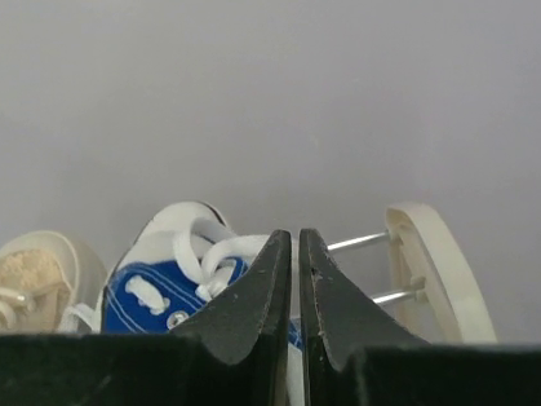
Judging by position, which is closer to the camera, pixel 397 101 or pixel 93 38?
pixel 397 101

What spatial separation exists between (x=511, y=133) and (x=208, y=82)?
9.96 inches

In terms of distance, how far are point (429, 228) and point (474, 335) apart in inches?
2.47

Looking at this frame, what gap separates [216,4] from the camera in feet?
1.250

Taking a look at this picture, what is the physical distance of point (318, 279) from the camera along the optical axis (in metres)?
0.104

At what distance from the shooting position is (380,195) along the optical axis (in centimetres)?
46.3

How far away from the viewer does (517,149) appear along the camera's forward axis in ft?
1.301

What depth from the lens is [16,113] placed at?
0.505 meters

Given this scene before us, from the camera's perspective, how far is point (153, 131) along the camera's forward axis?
18.83 inches

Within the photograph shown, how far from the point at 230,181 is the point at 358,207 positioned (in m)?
0.126

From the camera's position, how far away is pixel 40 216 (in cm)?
60.6

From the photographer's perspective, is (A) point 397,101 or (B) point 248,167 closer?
(A) point 397,101

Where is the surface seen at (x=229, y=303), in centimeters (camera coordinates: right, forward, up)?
(-0.7, 9.3, -1.8)

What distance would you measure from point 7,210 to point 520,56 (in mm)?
568

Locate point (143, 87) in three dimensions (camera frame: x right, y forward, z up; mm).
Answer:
(-110, 447, 102)

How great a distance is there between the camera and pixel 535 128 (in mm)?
381

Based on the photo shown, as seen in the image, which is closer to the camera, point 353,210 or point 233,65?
point 233,65

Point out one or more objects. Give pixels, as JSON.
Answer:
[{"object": "blue sneaker", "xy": [155, 291]}]
